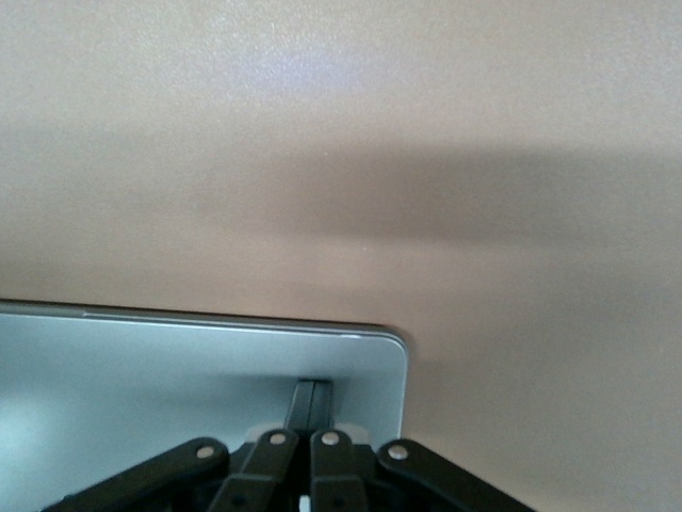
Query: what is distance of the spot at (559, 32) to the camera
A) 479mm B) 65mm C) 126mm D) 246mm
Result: C
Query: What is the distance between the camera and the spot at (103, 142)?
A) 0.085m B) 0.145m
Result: B
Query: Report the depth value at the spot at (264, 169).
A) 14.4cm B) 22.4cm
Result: A
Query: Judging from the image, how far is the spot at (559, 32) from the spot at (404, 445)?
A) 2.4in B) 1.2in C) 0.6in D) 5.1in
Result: D
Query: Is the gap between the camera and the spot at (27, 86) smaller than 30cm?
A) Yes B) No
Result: A
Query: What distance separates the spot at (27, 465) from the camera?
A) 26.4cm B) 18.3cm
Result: B
